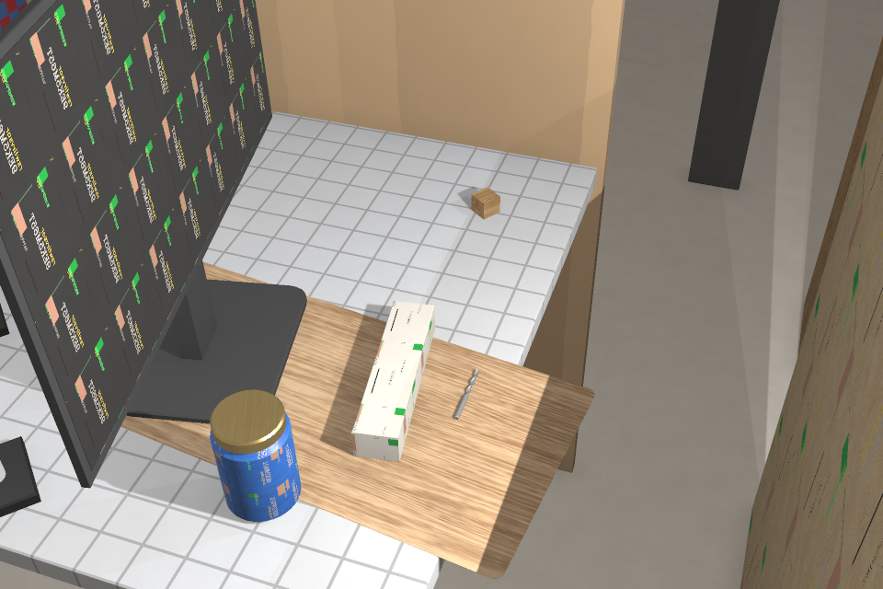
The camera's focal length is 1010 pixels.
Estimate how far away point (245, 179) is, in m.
1.399
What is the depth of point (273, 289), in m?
1.208
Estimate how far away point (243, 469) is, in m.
0.909
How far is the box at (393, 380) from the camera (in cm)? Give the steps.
True size ≈ 5.3 cm
Endpoints: (369, 374), (418, 387)
Apparent size = √((418 − 369)² + (387 − 374)²) = 51 px
Distance from the camera = focal length × true size ÷ apparent size = 1010 × 5.3 ÷ 51 = 105.0 cm
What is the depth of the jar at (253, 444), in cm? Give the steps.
True size ≈ 12.7 cm
Endpoints: (240, 391), (272, 519)
Apparent size = √((272 − 240)² + (519 − 391)²) = 132 px
Distance from the camera = focal length × true size ÷ apparent size = 1010 × 12.7 ÷ 132 = 97.2 cm
